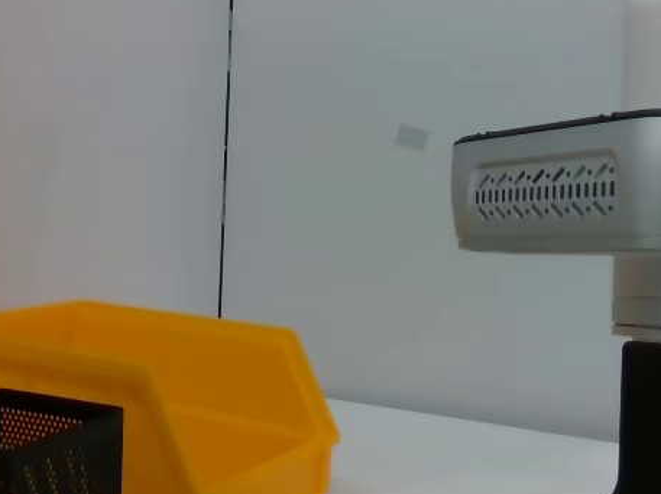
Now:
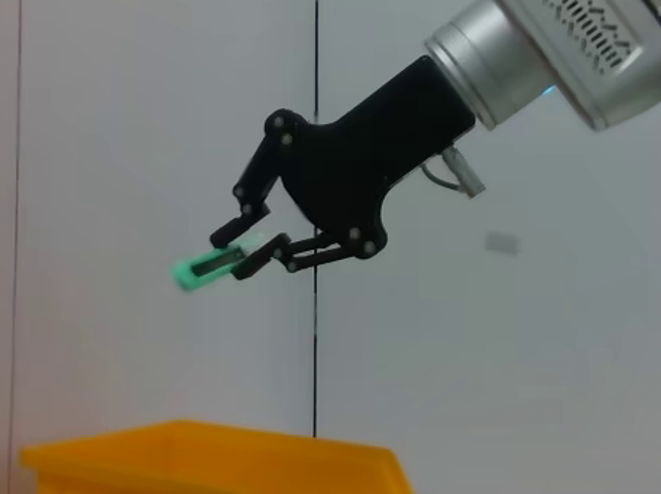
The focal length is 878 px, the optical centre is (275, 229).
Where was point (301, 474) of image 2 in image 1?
[203, 352]
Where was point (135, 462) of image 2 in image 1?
[33, 338]
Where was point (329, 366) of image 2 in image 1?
[235, 252]
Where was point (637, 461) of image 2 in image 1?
[523, 349]
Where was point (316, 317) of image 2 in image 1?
[224, 203]
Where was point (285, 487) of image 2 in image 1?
[186, 364]
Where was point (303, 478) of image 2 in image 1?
[204, 356]
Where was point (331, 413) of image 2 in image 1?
[235, 299]
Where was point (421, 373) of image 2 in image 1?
[326, 262]
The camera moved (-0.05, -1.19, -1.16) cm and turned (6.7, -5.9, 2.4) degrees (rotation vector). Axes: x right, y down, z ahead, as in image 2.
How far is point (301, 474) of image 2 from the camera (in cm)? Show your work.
Match in image 1: (203, 352)
Lens distortion: small
Without the rotation = (203, 352) rotated by (-6.7, 5.9, -2.4) degrees = (301, 460)
Disparity in y = 460 − 474 = -14 px
Pixels from centre = 460 − 229 = 231 px
Depth = (focal length × move down − pixels from centre × move ahead) / disparity = (878 × (-1.19) − 231 × (-1.16)) / (-14) = (-1044.82 − (-267.96)) / (-14) = -776.86 / (-14) = 55.5 cm
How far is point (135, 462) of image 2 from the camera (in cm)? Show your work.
Match in image 1: (33, 338)
Lens distortion: small
Without the rotation = (33, 338) rotated by (-6.7, 5.9, -2.4) degrees = (131, 449)
Disparity in y = 449 − 462 = -13 px
Pixels from centre = 449 − 229 = 220 px
Depth = (focal length × move down − pixels from centre × move ahead) / disparity = (878 × (-1.19) − 220 × (-1.16)) / (-13) = (-1044.82 − (-255.2)) / (-13) = -789.62 / (-13) = 60.7 cm
